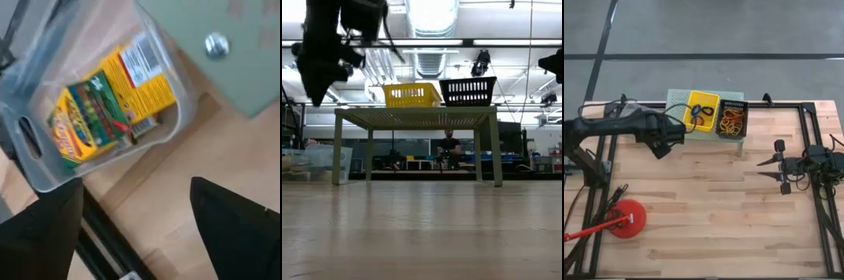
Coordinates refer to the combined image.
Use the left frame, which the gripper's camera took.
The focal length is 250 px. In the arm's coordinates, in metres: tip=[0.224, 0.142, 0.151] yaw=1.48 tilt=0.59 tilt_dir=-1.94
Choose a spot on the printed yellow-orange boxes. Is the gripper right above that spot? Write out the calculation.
Printed yellow-orange boxes: pixel (108, 101)
Going straight down, the gripper lands at: (219, 133)
Error right in the picture ≈ -0.101 m
Error up in the picture ≈ 0.031 m
Picture right, in the arm's axes = (cos(yaw), sin(yaw)) = (cos(1.48), sin(1.48)) = (0.091, 0.996)
Picture up, in the arm's axes = (-sin(yaw), cos(yaw)) = (-0.996, 0.091)
Move = error right · picture right + error up · picture up = -0.101 · (0.091, 0.996) + 0.031 · (-0.996, 0.091) = (-0.040, -0.098) m
Target = tip + move = (0.224, 0.142) + (-0.040, -0.098) = (0.184, 0.044) m
Distance to move = √((-0.040)² + (-0.098)²) = 0.106 m
Lined up (within 0.02 m)? 0.106 ≥ 0.02, so no
